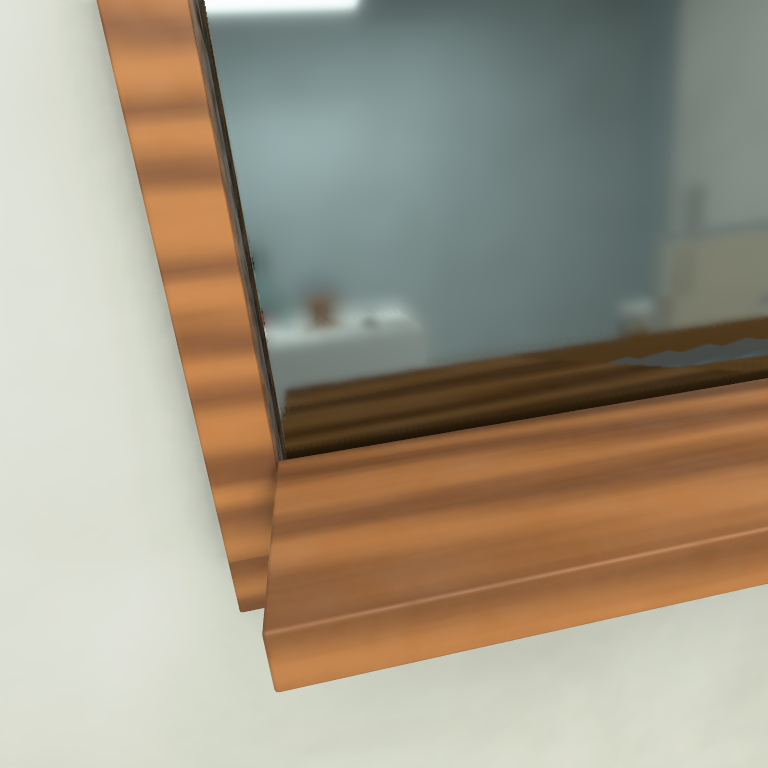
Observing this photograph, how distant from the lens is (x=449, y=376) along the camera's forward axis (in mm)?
360

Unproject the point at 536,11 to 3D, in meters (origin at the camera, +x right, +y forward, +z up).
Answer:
(0.090, 0.306, 0.219)

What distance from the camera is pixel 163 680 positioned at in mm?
451

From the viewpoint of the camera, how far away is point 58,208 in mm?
341

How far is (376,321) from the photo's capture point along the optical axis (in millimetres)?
342

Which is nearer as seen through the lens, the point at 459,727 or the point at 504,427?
the point at 504,427

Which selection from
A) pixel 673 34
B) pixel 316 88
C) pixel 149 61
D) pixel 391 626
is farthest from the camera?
pixel 673 34

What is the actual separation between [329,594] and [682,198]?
33.8cm

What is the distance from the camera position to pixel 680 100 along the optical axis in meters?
0.334

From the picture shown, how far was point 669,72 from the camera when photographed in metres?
0.328

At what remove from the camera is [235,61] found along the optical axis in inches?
11.39

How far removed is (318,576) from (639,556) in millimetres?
135

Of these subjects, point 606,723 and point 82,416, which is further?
point 606,723

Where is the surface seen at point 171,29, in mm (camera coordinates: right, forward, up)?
(-110, 270, 184)

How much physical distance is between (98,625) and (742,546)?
1.499 ft

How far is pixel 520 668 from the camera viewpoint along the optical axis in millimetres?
511

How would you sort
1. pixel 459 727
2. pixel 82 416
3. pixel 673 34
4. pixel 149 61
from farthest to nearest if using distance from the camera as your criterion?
pixel 459 727 > pixel 82 416 > pixel 673 34 > pixel 149 61

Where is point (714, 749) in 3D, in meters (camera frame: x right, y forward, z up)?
(0.375, 0.590, -0.415)

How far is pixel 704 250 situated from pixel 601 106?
0.125 metres

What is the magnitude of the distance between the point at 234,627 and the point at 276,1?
0.455m

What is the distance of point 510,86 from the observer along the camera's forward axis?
315 mm

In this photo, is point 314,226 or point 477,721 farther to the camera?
point 477,721

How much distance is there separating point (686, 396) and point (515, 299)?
0.480ft
